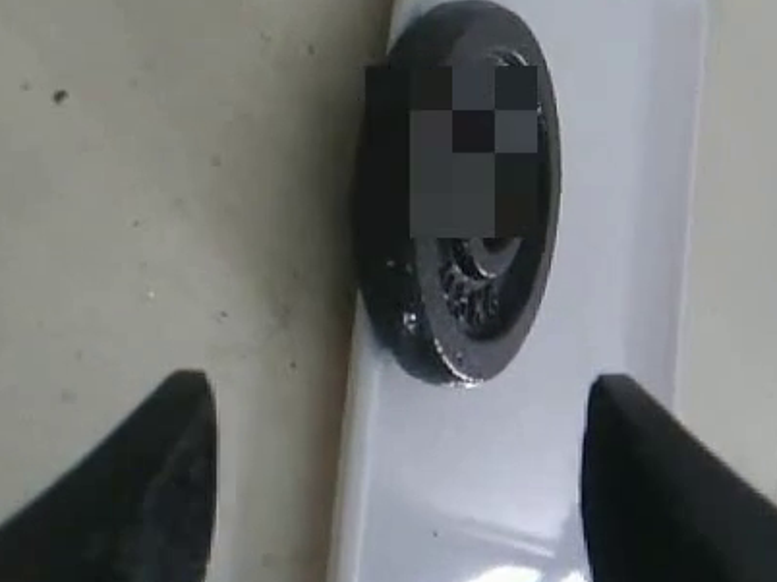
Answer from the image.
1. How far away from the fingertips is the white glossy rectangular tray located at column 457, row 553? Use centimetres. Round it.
The fingertips are 15 cm from the white glossy rectangular tray located at column 457, row 553.
